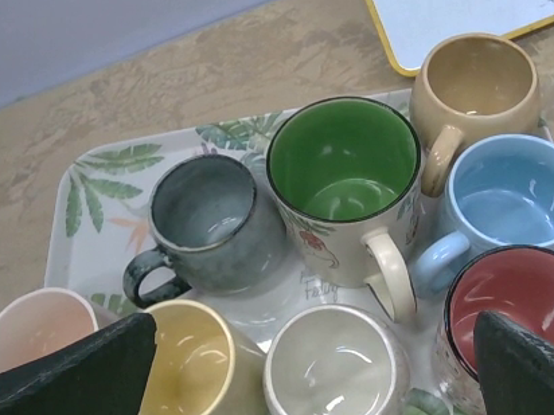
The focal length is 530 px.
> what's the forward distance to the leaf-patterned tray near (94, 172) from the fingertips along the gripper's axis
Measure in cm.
That'd be 30.7 cm.
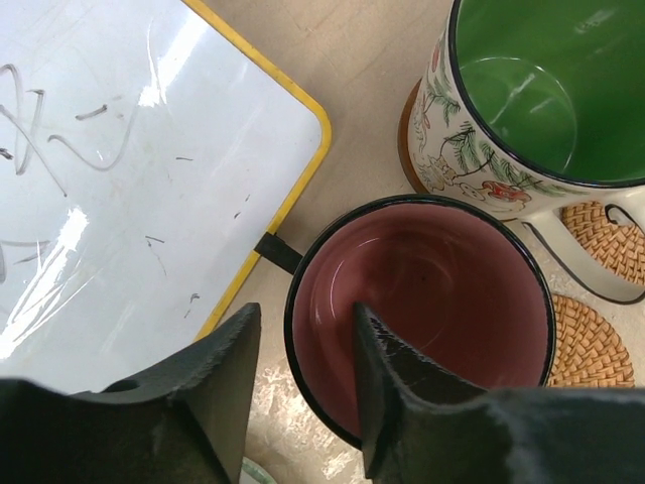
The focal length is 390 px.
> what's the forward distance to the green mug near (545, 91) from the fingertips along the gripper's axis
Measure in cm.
That'd be 13.9 cm.
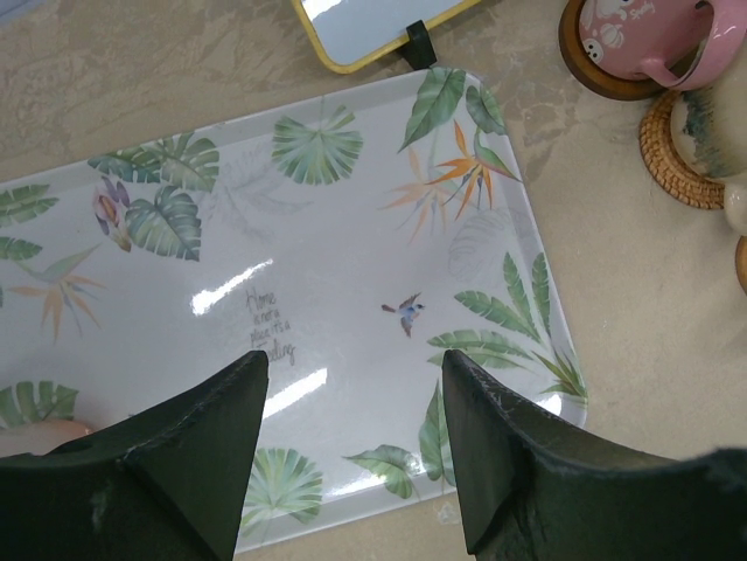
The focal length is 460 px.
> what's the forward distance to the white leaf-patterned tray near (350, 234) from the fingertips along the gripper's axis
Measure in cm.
That'd be 18.3 cm.
